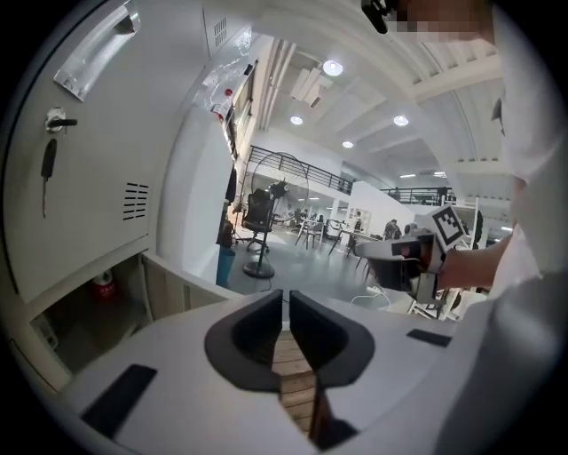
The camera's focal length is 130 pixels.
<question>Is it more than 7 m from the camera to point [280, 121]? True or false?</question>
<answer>false</answer>
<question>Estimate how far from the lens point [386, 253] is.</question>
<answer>0.2 m</answer>
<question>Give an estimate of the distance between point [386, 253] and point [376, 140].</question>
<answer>6.3 m</answer>
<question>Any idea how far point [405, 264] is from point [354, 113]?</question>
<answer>5.6 m</answer>
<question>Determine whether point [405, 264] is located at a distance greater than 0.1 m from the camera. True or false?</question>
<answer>true</answer>
